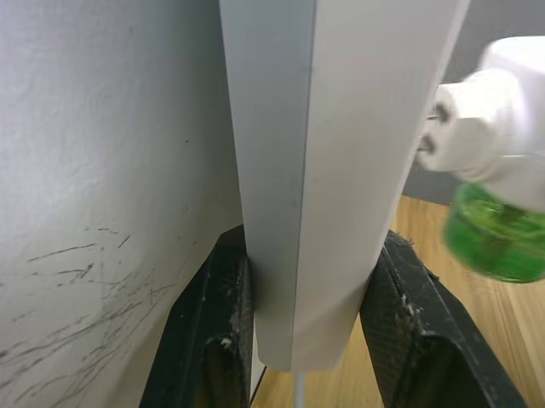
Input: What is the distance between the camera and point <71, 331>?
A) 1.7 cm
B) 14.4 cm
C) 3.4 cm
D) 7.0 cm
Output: D
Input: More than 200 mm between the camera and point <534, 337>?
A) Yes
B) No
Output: A
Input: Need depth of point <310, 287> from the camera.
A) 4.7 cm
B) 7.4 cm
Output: B
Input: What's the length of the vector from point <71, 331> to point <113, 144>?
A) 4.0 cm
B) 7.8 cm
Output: A
